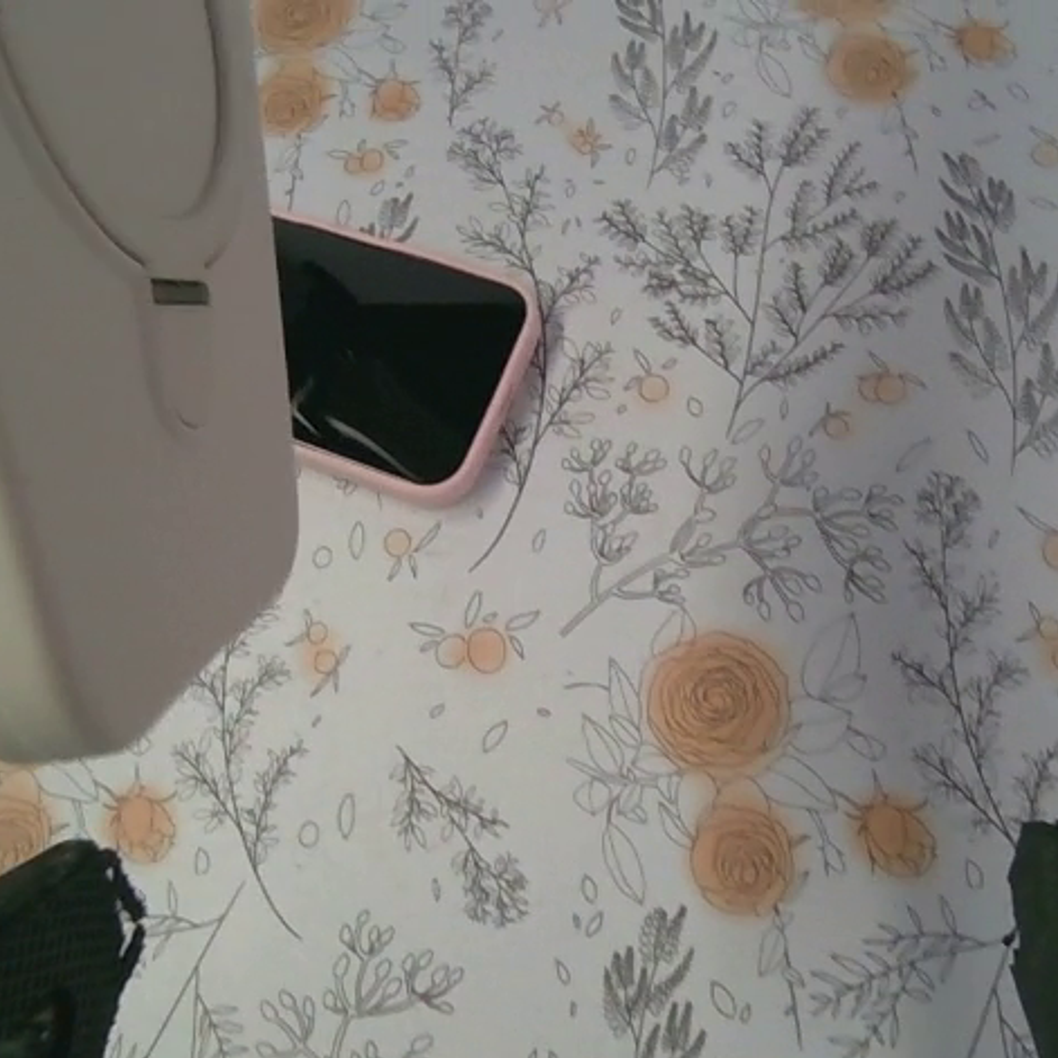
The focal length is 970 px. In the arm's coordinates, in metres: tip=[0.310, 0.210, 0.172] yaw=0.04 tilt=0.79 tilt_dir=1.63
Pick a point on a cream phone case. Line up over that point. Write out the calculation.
Cream phone case: at (16, 135)
Going straight down, the gripper lands at: (603, 892)
Gap right in the image ≈ -0.048 m
Gap up in the image ≈ 0.062 m
Image right, in the arm's axes = (cos(yaw), sin(yaw)) = (cos(0.04), sin(0.04)) = (0.999, 0.040)
Image up, in the arm's axes = (-sin(yaw), cos(yaw)) = (-0.040, 0.999)
Move = gap right × image right + gap up × image up = -0.048 × (0.999, 0.040) + 0.062 × (-0.040, 0.999) = (-0.050, 0.060) m
Goal = tip + move = (0.310, 0.210) + (-0.050, 0.060) = (0.260, 0.270) m
Length of the move = √((-0.050)² + 0.060²) = 0.078 m
Lined up to begin with (within 0.02 m)? 0.078 ≥ 0.02, so no
